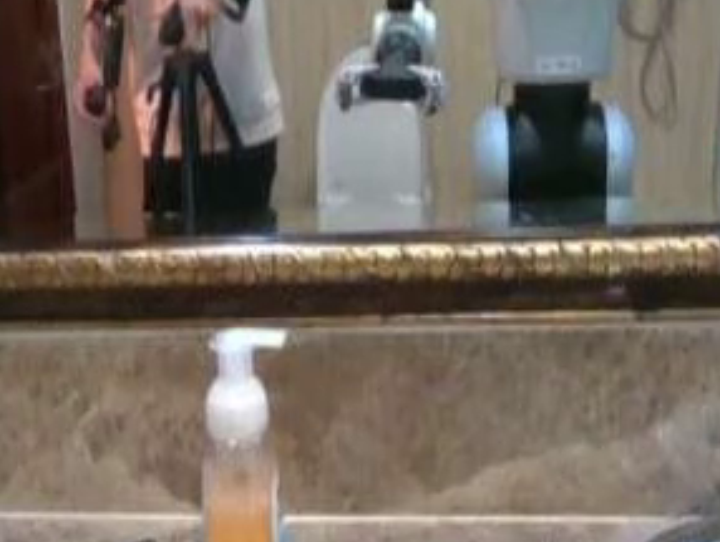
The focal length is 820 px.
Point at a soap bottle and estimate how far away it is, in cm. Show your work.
Pixel: (240, 528)
Opposite edges: (202, 489), (277, 488)
Apparent size = sqrt((277 - 202)**2 + (489 - 488)**2) = 75 px
Actual size ~ 4.8 cm
Depth = focal length * actual size / apparent size = 820 * 4.8 / 75 = 52.5 cm
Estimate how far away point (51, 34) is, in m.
1.856
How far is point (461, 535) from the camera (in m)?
0.604
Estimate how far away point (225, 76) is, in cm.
156.7
